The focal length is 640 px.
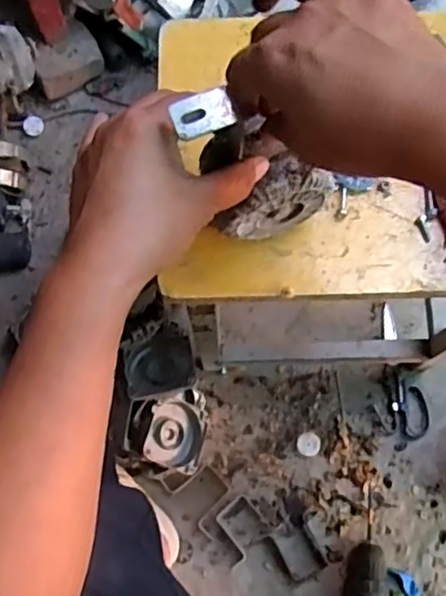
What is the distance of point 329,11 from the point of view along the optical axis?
29.4 centimetres

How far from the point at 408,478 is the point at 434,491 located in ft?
0.126

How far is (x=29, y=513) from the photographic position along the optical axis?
12.05 inches

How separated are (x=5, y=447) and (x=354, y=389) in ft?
2.102

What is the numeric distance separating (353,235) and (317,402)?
44.0 centimetres

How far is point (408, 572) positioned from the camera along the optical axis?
2.659 feet

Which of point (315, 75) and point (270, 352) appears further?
point (270, 352)

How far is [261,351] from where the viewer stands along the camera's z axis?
2.642 ft

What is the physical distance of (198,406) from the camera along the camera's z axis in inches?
31.73

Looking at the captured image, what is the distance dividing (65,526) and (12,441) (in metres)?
0.052

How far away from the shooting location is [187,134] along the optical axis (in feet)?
1.082

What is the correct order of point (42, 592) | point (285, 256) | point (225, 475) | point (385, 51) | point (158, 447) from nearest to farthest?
point (385, 51)
point (42, 592)
point (285, 256)
point (158, 447)
point (225, 475)

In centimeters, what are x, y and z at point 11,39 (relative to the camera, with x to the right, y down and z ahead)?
(-29.3, -35.8, 88.6)

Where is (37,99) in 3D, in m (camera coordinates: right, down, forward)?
(-0.282, -0.303, 0.973)

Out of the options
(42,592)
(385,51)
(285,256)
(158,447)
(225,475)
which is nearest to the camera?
(385,51)

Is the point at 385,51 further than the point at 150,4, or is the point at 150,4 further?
the point at 150,4

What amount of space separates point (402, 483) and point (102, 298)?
650mm

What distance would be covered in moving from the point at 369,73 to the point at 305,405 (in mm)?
645

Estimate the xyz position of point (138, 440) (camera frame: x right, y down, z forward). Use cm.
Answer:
(-10.1, 17.0, 75.6)

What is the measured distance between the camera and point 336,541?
817mm

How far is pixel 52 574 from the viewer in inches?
12.34

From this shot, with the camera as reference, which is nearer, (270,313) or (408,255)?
(408,255)

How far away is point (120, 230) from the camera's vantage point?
327 millimetres
